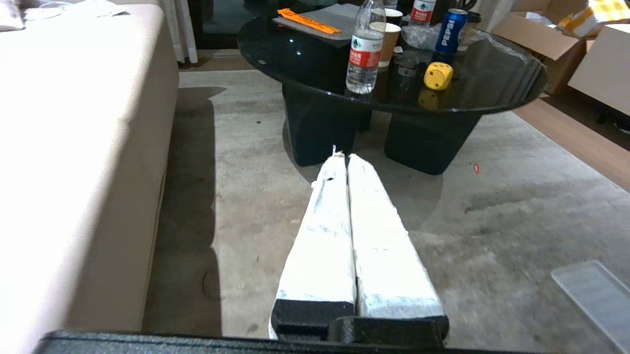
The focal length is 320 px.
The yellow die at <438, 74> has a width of 0.06 meters.
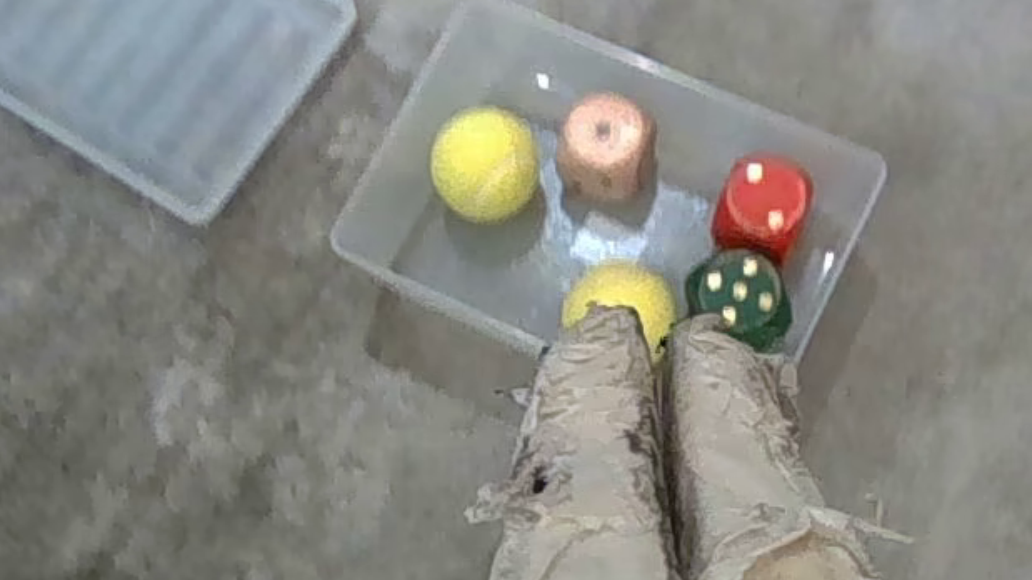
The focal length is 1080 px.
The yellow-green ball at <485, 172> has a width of 0.06 meters.
